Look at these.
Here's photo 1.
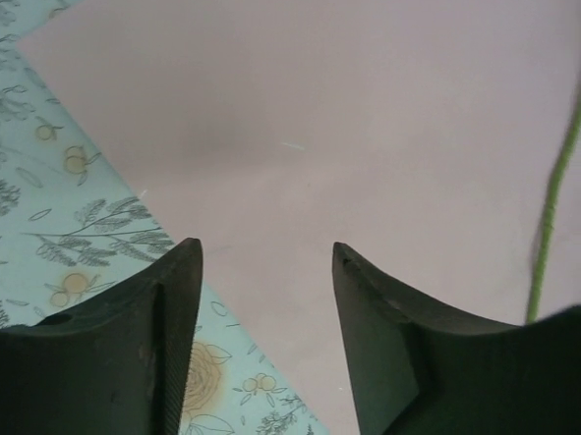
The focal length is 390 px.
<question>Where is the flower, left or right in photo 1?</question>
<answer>left</answer>
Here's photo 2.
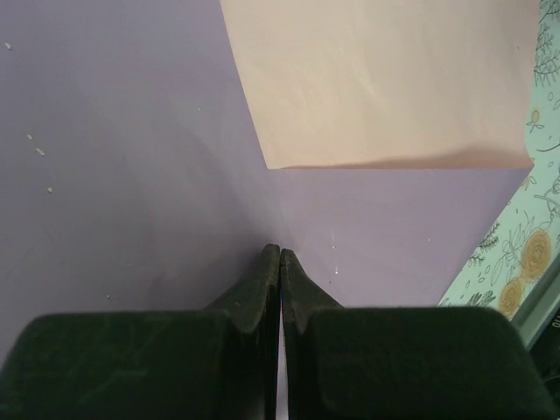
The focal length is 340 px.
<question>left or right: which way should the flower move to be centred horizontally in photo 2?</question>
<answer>left</answer>
